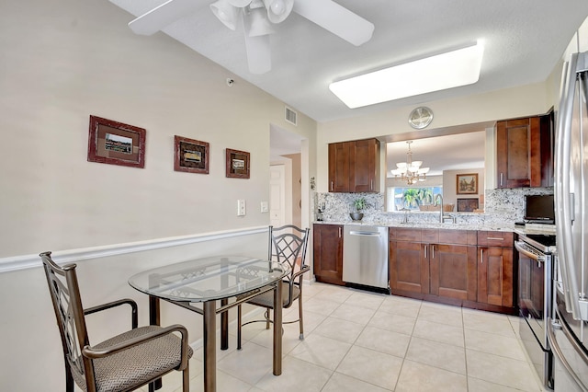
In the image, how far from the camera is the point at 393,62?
236cm

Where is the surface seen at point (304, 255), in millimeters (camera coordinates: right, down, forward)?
(97, 544, 2402)

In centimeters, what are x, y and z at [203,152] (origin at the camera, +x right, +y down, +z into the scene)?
(-77, -37, 224)

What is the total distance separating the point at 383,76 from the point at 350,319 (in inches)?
96.1

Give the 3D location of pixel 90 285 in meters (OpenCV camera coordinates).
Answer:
(-1.20, 0.53, 1.54)

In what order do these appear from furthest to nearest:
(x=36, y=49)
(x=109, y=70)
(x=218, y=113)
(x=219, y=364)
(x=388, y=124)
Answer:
(x=388, y=124), (x=218, y=113), (x=219, y=364), (x=109, y=70), (x=36, y=49)

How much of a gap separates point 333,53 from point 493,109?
2117mm

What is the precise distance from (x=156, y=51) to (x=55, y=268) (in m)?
1.61

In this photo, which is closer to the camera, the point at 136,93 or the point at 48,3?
the point at 48,3

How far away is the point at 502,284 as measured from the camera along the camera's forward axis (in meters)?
2.73

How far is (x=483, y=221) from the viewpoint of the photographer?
3.23 metres

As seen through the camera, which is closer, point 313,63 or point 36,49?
point 36,49

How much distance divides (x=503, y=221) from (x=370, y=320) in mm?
2024

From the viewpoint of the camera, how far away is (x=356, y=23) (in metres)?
1.44

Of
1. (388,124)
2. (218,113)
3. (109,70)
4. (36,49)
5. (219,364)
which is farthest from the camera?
(388,124)

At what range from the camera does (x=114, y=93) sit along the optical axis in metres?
1.66

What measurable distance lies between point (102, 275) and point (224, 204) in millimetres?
1083

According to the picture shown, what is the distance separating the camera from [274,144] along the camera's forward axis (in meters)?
4.34

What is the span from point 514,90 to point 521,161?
80cm

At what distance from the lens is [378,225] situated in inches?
133

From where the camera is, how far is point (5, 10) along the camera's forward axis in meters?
1.27

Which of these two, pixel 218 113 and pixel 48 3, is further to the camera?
pixel 218 113

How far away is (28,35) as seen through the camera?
134cm
